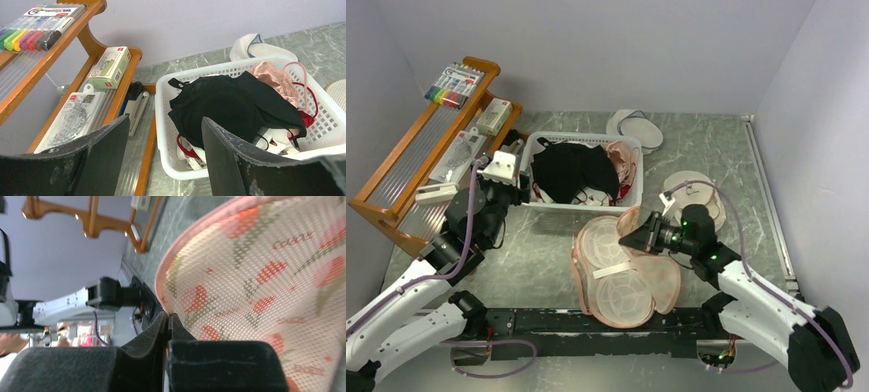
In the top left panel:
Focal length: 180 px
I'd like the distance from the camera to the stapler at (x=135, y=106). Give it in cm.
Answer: ~47.7 cm
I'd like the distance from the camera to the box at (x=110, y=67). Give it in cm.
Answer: ~38.4 cm
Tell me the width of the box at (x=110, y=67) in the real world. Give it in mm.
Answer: ~65 mm
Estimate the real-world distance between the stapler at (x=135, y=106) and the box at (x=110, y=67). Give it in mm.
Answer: ~133 mm
